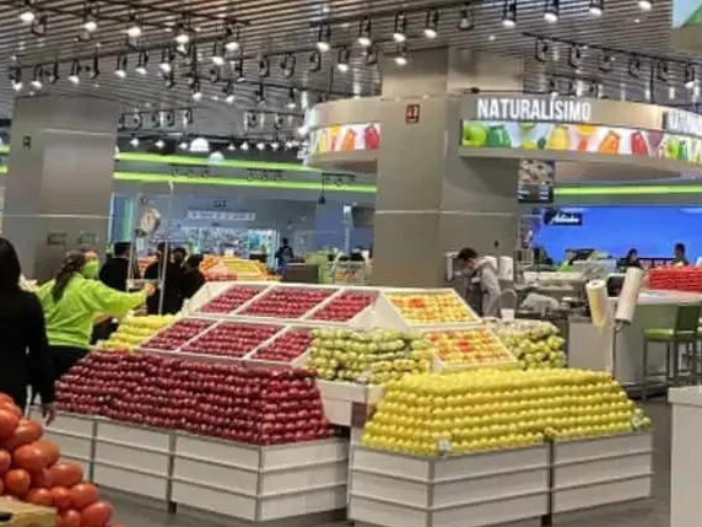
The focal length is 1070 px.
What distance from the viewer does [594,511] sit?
22.0 feet

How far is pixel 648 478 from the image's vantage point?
23.2 feet

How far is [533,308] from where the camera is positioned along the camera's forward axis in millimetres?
12580

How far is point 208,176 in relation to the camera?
31.2m

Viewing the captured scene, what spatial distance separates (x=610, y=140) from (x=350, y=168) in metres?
4.54

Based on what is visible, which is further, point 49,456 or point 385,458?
point 385,458

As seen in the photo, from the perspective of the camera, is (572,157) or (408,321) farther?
(572,157)

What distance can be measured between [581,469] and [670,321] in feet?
22.7

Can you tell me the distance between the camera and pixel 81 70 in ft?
53.7

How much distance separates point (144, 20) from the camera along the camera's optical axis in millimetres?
12939

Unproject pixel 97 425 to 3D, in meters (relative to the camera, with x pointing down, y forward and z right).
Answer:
(1.07, 7.34, -1.66)

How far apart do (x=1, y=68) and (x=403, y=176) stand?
7499 mm

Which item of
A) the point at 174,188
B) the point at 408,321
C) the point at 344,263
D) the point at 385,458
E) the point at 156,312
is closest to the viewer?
the point at 385,458

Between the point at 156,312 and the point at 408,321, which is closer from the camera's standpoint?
the point at 408,321

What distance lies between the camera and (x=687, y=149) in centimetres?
1337

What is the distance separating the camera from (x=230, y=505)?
21.1 feet

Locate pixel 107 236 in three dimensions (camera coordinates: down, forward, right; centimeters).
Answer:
(-45, 1868, -405)

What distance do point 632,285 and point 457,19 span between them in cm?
352

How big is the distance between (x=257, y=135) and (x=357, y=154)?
13.4 m

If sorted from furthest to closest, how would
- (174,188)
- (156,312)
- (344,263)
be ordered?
(174,188)
(344,263)
(156,312)

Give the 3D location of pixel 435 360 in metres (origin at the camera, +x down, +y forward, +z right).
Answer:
(0.65, 7.19, 0.56)

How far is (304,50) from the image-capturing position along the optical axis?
47.5ft

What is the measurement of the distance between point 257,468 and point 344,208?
27434 millimetres
